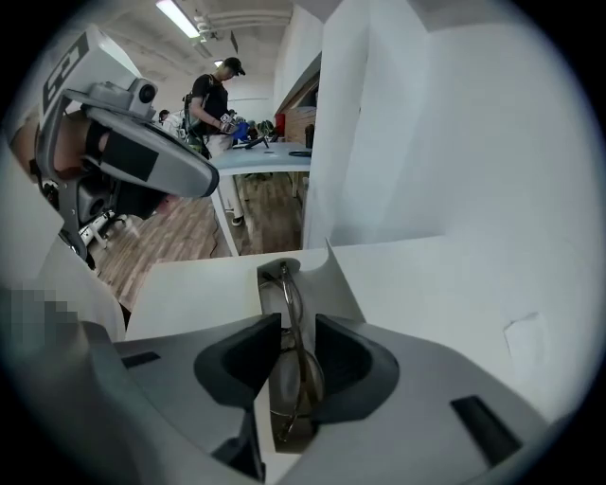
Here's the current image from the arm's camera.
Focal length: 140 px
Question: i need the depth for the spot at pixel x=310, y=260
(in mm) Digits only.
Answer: 191

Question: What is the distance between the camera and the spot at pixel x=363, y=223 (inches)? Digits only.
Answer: 20.1

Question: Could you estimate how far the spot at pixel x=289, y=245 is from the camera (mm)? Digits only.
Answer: 1296

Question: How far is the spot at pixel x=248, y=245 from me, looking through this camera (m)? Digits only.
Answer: 1.272

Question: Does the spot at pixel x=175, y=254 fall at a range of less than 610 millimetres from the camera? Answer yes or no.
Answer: No.

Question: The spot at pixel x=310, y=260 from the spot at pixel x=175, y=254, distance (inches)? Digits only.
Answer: 64.2

